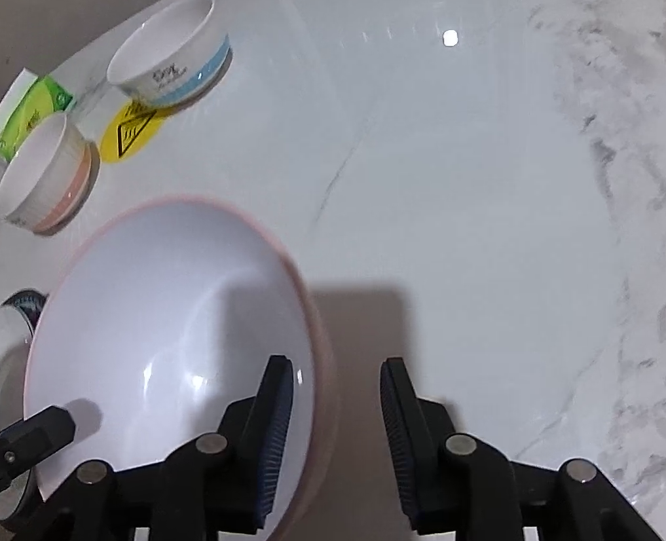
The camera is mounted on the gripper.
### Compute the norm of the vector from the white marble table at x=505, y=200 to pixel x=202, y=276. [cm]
approximately 15.5 centimetres

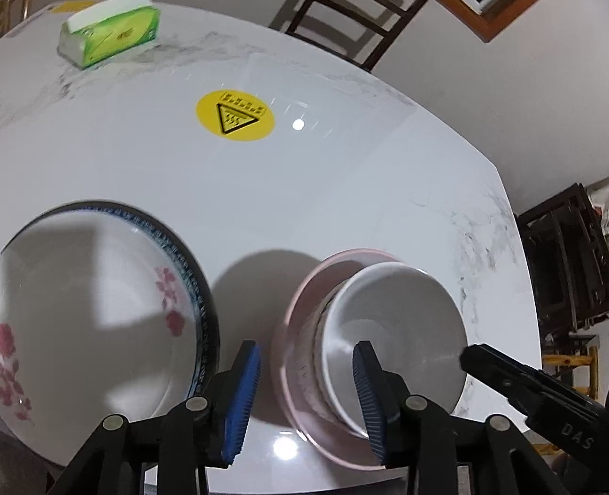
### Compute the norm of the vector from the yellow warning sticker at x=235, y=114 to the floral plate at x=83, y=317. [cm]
approximately 27.1 centimetres

